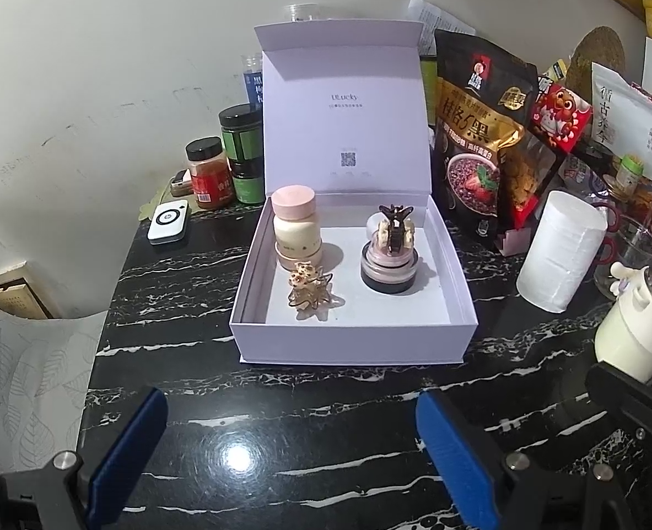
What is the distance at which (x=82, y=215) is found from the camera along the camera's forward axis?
2.016 feet

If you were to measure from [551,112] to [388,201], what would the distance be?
0.261m

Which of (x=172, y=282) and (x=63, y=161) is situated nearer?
(x=172, y=282)

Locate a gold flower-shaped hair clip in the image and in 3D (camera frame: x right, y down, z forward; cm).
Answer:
(308, 290), at (-1.8, 2.6, 35.1)

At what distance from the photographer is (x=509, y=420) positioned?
260 millimetres

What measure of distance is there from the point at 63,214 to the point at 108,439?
0.775m

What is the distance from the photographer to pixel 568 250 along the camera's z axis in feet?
0.984

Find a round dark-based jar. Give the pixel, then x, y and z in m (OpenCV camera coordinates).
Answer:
(387, 274), at (0.068, 0.009, 0.369)

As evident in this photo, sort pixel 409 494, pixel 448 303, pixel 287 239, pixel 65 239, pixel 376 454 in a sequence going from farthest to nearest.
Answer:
pixel 65 239, pixel 287 239, pixel 448 303, pixel 376 454, pixel 409 494

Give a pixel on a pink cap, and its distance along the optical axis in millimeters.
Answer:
(294,200), 373 millimeters

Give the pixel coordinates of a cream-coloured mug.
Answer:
(641, 329)

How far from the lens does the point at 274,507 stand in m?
0.215

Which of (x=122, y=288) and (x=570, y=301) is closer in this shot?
(x=570, y=301)

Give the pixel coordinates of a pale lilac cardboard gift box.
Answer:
(354, 337)

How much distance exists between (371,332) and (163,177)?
0.550 metres

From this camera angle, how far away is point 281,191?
0.389 meters

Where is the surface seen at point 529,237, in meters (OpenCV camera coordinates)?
(0.295, -0.045, 0.424)

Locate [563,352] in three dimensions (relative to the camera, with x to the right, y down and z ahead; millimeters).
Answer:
(276, 91, 309)

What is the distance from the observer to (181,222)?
49.1cm

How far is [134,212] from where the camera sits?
2.120 ft

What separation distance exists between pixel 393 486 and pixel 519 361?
187 millimetres

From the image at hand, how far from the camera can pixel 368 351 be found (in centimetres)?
30.2
